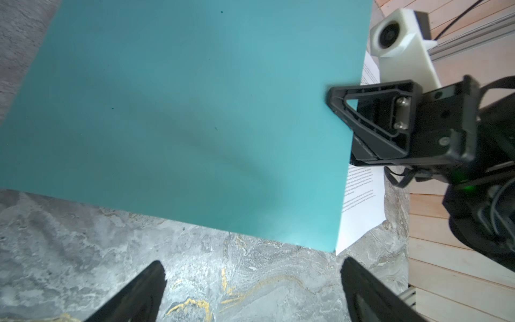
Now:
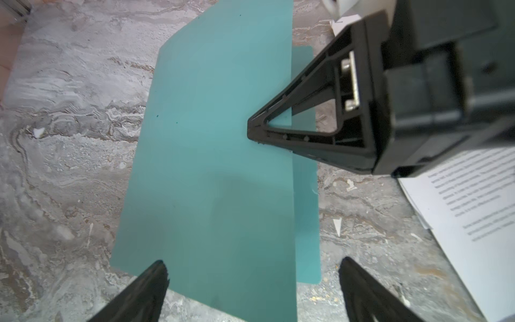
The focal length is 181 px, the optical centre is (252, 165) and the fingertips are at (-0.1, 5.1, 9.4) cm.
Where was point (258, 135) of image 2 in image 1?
[338, 106]
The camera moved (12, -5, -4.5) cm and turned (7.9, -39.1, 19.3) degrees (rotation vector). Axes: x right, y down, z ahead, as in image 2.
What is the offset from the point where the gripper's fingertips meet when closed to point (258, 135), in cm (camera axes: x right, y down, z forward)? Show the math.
Match in image 1: (338, 106)
Lens distortion: small
Corrected for the turn = (338, 106) rotated by (-7.9, 39.1, -19.3) degrees = (541, 18)
Disparity in x = 541 - 258 = 283 px
Pixels from centre = 541 - 252 = 289 px
Depth = (focal length * move right - pixels from centre * move ahead) / disparity = (181 * 12 - 289 * (-4.5)) / 283 = (2172 - (-1300.5)) / 283 = 3472.5 / 283 = 12.3 cm
Right of the camera = (x - centre x) * depth / focal length = (258 - 252) * 12.3 / 181 = 0.4 cm
Down from the camera = (y - centre y) * depth / focal length = (135 - 165) * 12.3 / 181 = -2.0 cm
From the fingertips = (right, down, depth) - fingertips = (0.4, -2.0, 12.3) - (-0.1, 5.1, 9.4) = (0.5, -7.1, 2.9) cm
Between the fingers? no
